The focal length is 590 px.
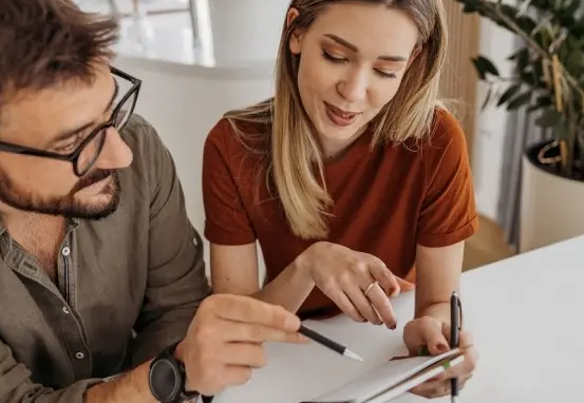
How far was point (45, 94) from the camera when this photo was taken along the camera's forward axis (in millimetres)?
724

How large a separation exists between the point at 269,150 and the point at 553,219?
101 cm

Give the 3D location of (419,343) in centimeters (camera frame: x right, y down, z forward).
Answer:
(19, 22, 91)

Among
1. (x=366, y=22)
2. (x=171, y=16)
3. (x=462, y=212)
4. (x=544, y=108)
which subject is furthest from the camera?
(x=171, y=16)

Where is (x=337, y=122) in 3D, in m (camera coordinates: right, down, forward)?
(0.08, -0.14, 1.04)

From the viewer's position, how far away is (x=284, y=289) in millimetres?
1016

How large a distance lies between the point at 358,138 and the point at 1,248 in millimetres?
661

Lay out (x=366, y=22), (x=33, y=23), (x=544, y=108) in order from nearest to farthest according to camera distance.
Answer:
(x=33, y=23) → (x=366, y=22) → (x=544, y=108)

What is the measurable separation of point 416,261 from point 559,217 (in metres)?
0.76

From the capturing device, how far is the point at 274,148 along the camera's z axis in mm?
1102

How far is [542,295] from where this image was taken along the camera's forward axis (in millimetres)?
1086

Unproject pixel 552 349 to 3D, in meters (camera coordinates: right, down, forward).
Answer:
(0.41, 0.24, 0.96)

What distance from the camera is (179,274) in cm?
105

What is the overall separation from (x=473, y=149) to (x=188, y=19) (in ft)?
4.87

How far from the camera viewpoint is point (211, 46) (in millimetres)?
2148

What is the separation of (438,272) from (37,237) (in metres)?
0.70

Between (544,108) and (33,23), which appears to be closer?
(33,23)

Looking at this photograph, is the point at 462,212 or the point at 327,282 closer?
the point at 327,282

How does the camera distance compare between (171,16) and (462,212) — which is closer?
(462,212)

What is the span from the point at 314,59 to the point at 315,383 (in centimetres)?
52

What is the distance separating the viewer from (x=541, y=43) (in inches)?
63.4

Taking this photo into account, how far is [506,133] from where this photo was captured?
2.53 metres

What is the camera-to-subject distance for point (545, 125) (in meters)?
1.60
